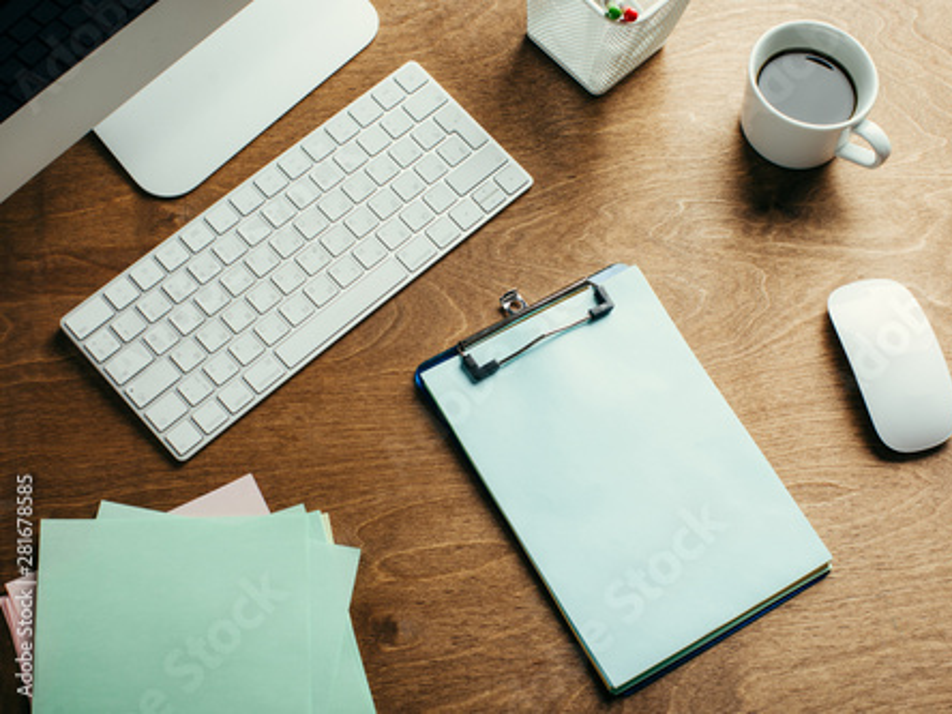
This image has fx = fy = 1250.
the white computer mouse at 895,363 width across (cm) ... 5
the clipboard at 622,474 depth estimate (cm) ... 75
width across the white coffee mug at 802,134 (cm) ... 9
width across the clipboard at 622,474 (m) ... 0.15
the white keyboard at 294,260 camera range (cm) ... 77
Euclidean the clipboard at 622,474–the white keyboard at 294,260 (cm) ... 24
